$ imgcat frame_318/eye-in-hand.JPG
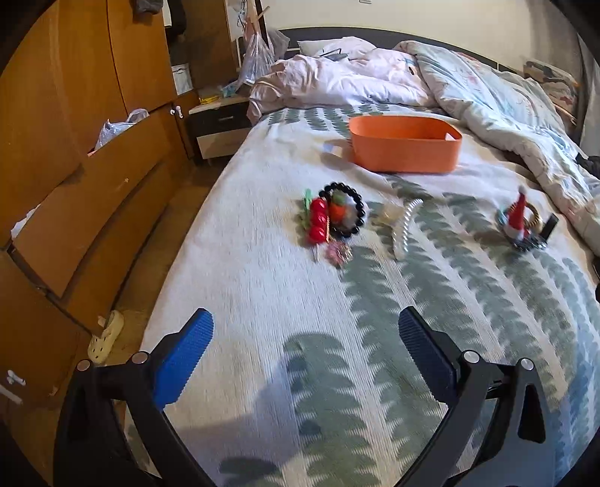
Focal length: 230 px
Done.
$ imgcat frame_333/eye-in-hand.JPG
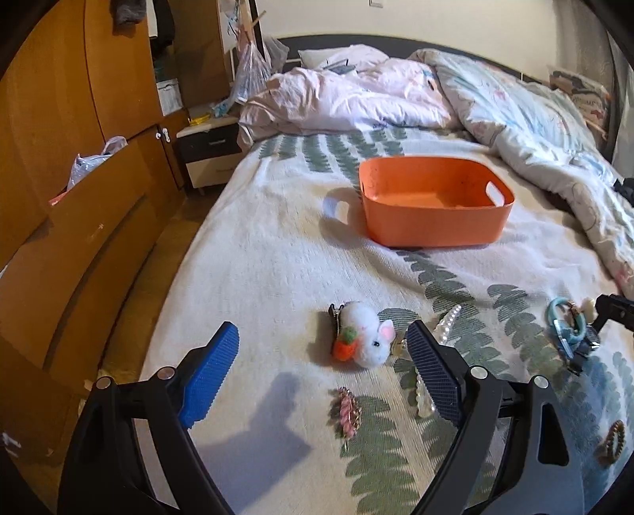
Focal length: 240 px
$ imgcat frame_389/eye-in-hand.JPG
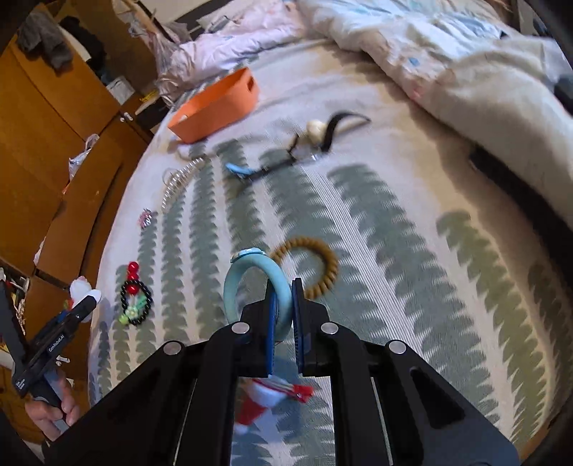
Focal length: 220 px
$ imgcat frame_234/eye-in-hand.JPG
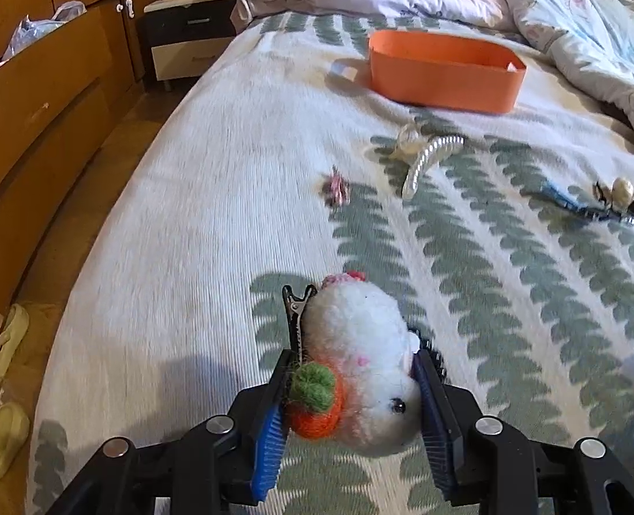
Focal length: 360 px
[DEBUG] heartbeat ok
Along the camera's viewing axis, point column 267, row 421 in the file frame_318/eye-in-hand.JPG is 5 inches out.
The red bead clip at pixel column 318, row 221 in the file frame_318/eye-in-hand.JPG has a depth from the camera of 9 inches.
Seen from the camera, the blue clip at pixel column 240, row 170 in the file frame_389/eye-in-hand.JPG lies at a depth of 11 inches.
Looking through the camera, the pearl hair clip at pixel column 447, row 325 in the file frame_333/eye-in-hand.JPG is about 7 inches away.
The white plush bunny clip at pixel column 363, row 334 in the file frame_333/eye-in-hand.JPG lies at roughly 7 inches from the camera.
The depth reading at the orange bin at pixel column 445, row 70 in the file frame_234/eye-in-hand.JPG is 13 inches.
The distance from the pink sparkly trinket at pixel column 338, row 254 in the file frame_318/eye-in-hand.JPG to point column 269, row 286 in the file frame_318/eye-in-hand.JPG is 3 inches.
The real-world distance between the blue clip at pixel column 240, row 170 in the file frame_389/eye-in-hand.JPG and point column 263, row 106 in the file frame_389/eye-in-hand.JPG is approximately 7 inches.
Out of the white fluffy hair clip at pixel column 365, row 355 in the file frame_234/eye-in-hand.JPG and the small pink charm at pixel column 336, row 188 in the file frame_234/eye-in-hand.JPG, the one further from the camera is the small pink charm.
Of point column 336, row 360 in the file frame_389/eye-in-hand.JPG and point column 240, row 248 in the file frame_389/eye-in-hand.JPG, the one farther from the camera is point column 240, row 248 in the file frame_389/eye-in-hand.JPG.
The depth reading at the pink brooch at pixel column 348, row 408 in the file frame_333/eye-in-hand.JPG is 6 inches.
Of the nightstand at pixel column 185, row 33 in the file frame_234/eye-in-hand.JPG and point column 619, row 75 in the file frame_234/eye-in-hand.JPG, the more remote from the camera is the nightstand at pixel column 185, row 33 in the file frame_234/eye-in-hand.JPG.
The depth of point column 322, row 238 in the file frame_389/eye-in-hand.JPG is 7 inches.
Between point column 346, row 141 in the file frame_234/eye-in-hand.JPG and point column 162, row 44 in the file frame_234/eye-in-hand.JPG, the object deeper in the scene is point column 162, row 44 in the file frame_234/eye-in-hand.JPG.
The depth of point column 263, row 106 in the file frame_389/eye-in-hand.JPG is 15 inches.
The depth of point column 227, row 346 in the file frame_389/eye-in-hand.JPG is 3 inches.
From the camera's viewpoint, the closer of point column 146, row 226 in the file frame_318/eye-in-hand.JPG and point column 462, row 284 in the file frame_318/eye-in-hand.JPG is point column 462, row 284 in the file frame_318/eye-in-hand.JPG.
